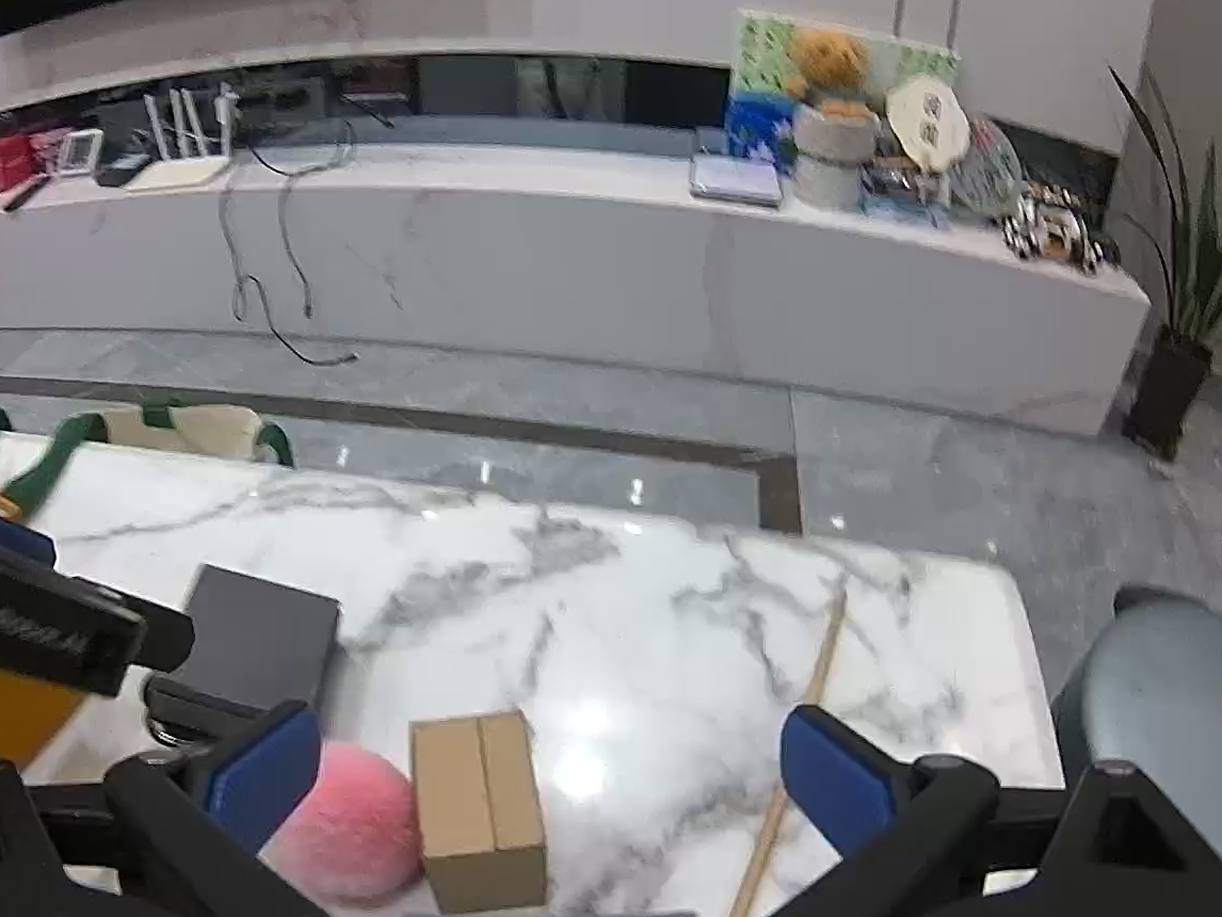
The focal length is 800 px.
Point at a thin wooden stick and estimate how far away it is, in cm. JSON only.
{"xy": [769, 831], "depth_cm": 31.3}
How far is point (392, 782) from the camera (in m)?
0.283
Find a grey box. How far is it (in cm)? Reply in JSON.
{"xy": [262, 638], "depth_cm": 34.0}
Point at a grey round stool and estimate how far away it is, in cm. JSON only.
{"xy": [1207, 744], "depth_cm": 32.6}
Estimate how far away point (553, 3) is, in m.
1.187
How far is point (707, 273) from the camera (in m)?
1.221
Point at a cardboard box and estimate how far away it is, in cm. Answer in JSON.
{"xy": [482, 808], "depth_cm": 26.3}
